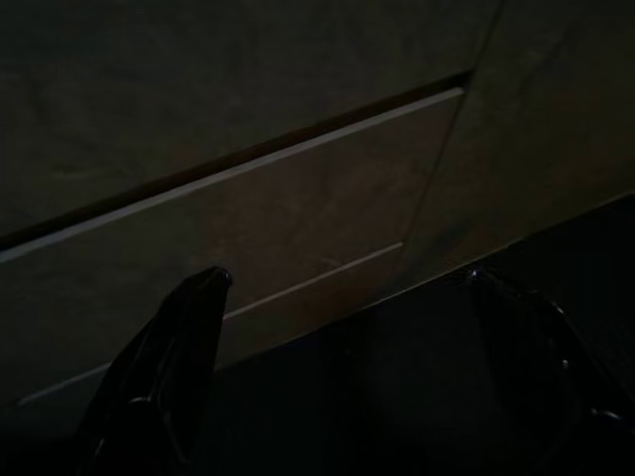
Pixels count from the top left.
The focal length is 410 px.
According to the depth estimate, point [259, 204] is 31.0 cm from the camera.
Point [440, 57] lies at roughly 25.1 cm from the camera.
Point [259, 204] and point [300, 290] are 22.9 cm apart.
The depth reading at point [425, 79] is 26.4 cm.
